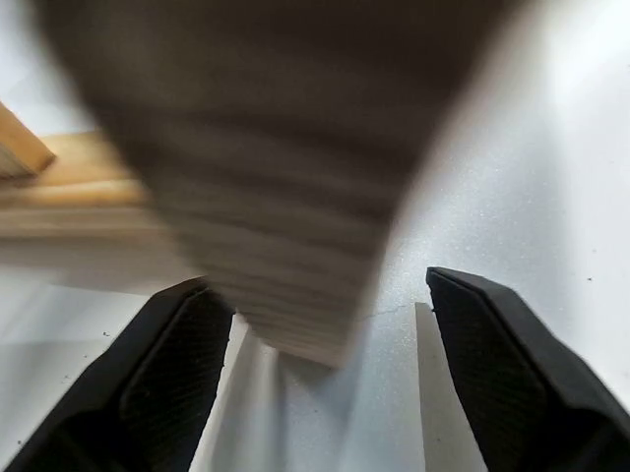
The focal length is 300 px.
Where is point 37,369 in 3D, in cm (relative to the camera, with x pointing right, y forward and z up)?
(-10.1, 10.3, -3.9)

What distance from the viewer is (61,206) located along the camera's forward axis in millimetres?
110

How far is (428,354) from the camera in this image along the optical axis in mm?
99

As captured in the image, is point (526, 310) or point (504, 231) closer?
point (526, 310)

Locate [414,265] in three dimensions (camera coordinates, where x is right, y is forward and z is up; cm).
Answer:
(3.4, 11.5, -0.4)

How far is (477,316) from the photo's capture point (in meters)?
0.068

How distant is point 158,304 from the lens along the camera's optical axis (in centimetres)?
6.7

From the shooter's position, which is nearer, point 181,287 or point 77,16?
point 77,16

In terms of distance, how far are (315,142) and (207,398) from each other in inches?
2.70

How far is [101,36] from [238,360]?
89 millimetres

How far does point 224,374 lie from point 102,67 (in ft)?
0.272

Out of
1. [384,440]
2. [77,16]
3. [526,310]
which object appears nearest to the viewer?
[77,16]

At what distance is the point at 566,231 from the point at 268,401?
12.5 centimetres

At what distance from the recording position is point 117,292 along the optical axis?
113 mm

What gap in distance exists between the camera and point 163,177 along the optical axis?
45mm

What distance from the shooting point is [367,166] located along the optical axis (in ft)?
0.128

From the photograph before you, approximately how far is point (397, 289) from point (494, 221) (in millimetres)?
49

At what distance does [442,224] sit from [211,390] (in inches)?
3.98

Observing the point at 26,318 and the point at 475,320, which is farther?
the point at 26,318

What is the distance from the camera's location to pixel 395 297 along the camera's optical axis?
109mm

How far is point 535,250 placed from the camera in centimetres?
11.2

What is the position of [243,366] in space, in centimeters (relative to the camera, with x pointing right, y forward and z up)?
(-2.7, 9.8, -3.6)

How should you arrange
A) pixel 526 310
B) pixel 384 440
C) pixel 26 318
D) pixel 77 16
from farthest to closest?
pixel 26 318
pixel 384 440
pixel 526 310
pixel 77 16
